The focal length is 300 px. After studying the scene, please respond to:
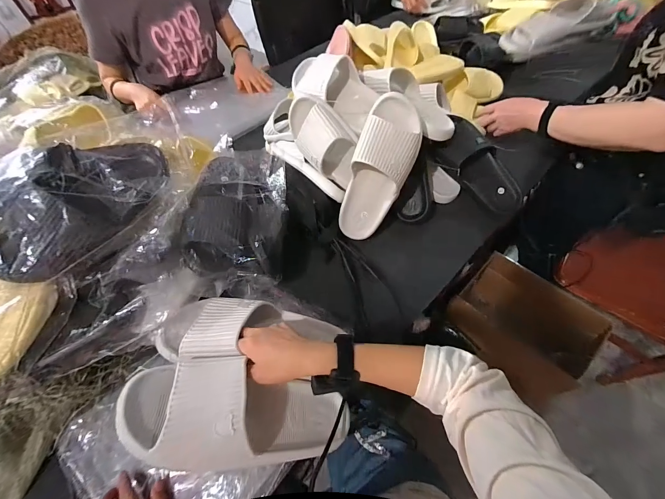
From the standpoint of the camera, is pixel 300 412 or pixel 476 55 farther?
pixel 476 55

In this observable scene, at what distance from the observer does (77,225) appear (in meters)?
0.422

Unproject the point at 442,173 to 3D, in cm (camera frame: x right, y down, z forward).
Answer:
(26.2, -18.1, 70.6)

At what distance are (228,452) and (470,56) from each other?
119.4cm

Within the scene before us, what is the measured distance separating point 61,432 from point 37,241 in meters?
0.283

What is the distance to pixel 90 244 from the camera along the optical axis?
0.435 m

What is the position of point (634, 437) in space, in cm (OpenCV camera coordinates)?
(106.3, 66.0, 104.2)

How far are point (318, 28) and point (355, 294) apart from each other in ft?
5.084

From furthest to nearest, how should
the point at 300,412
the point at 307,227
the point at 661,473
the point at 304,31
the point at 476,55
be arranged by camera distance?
the point at 304,31
the point at 661,473
the point at 476,55
the point at 307,227
the point at 300,412

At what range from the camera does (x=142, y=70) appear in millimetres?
1011

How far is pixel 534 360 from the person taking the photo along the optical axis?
1165mm

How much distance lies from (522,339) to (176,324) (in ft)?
4.140

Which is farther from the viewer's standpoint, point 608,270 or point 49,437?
point 608,270

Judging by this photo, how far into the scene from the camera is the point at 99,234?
45.2cm

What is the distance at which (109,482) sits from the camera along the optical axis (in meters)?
0.415

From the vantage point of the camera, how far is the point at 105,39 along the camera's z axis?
2.976 feet

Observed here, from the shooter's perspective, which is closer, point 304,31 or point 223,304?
point 223,304

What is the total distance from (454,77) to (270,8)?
943mm

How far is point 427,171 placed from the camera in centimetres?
64.6

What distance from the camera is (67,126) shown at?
0.565 m

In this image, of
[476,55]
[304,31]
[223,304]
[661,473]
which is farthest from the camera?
[304,31]

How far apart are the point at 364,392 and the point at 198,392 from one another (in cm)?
40.9

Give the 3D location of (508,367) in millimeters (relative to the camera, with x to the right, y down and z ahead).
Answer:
(721, 481, 1212)
